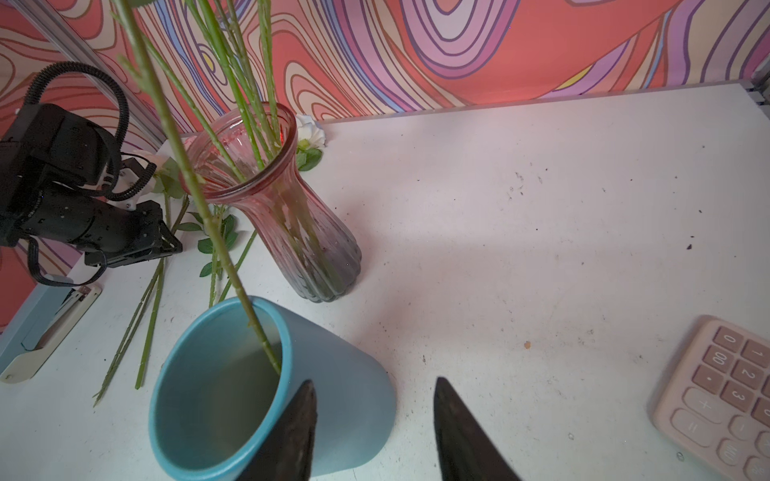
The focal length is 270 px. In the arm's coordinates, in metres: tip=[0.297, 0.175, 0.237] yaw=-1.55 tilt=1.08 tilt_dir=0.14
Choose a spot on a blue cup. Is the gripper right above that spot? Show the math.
Blue cup: pixel (220, 396)
Spot straight below the gripper: (418, 423)
Error right in the image: about -0.102 m
Error up in the image: about 0.006 m
Image right, in the arm's axes = (cos(yaw), sin(yaw)) = (cos(-1.55), sin(-1.55)) = (0.021, -1.000)
Image up, in the arm's axes = (-sin(yaw), cos(yaw)) = (1.000, 0.021)
Move = error right * image right + error up * image up = -0.102 * (0.021, -1.000) + 0.006 * (1.000, 0.021) = (0.004, 0.102) m
Target = tip + move = (0.297, 0.175) + (0.004, 0.102) = (0.301, 0.277) m
Length of the move = sqrt(0.004^2 + 0.102^2) = 0.102 m
Lined up (within 0.02 m)? 0.102 >= 0.02, so no
